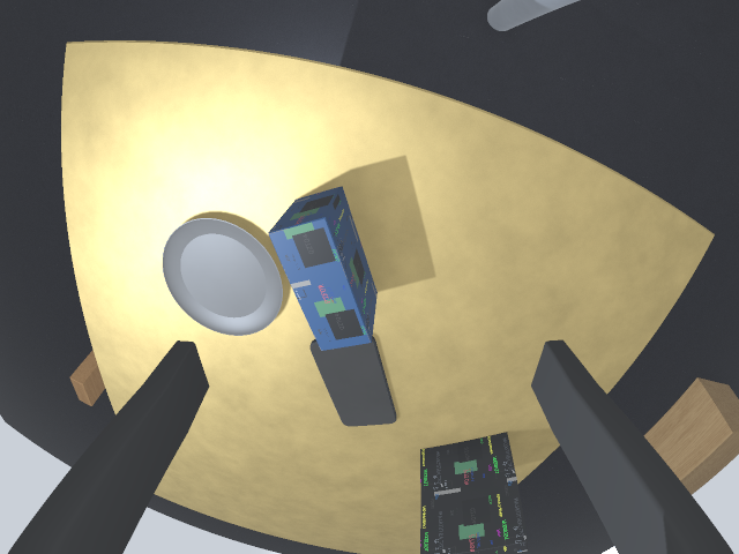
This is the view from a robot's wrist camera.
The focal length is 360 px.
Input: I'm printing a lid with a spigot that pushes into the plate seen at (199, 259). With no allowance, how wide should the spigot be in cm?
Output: 15 centimeters
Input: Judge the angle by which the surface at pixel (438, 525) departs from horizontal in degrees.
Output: 90 deg
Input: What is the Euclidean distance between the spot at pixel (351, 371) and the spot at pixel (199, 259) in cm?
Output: 22 centimeters
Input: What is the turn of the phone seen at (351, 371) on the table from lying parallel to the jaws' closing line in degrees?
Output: 77 deg
